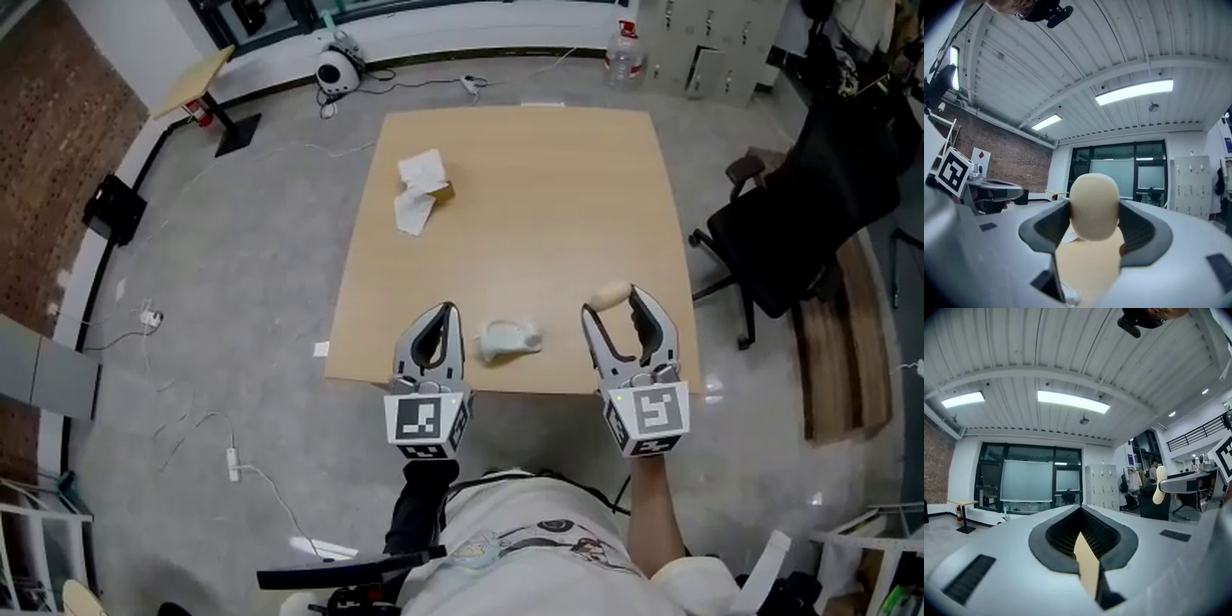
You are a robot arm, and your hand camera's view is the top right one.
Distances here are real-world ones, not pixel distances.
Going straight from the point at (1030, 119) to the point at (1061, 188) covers 8.7ft.
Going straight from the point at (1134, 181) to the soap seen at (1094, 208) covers 9.1ft.
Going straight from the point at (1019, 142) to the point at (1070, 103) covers 8.4ft.
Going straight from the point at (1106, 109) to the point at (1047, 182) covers 12.5ft.
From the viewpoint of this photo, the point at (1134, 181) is 7.3ft away.
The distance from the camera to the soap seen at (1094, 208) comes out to 0.3ft.
